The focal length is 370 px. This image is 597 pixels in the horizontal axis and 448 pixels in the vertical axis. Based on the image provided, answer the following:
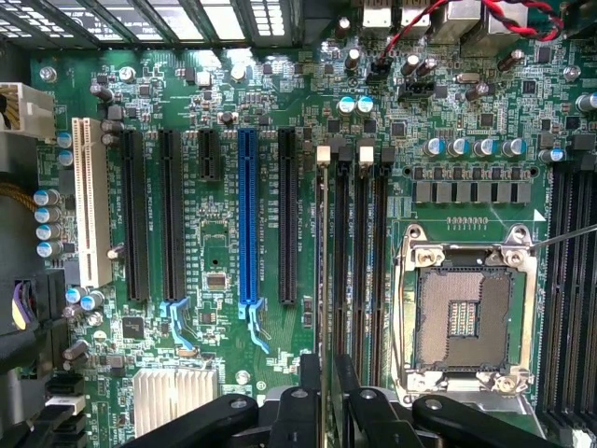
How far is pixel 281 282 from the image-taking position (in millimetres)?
195

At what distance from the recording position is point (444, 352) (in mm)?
201

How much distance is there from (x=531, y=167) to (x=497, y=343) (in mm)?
97

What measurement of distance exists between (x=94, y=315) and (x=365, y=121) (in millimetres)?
182

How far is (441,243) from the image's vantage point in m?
0.20

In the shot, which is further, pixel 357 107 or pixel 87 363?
pixel 87 363

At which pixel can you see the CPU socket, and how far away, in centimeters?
(465, 317), 20.0 centimeters

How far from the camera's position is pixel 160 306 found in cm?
18.8

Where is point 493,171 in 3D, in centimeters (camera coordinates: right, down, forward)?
(10.3, -3.0, 19.2)

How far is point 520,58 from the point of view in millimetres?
175

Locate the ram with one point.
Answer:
(324, 280)

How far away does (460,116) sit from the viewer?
0.19 m

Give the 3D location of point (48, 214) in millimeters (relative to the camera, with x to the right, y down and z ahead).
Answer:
(-130, -7, 190)

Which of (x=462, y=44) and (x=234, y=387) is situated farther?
(x=234, y=387)

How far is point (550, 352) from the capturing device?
7.89 inches

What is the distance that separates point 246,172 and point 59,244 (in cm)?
11.1

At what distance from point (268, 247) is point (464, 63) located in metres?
0.14

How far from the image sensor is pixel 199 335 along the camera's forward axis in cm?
20.5
